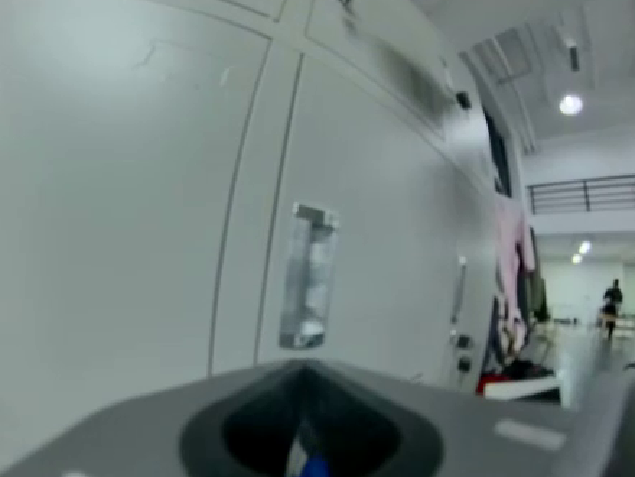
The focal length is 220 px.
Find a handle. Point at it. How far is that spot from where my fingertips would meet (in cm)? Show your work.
Where the fingertips would meet: at (315, 352), depth ~ 11.0 cm
Handle: at (313, 239), depth ~ 16.4 cm
Forward = object depth - fingertip depth = 16.4 - 11.0 = 5.4 cm
Right of the fingertips ~ 0.2 cm
Down from the fingertips ~ -6.4 cm
Distance = sqrt(forward**2 + right**2 + down**2) = sqrt(5.4**2 + 0.2**2 + (-6.4)**2) = 8.4 cm
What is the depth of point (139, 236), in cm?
10.8
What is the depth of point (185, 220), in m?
0.121
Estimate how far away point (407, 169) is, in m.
0.230
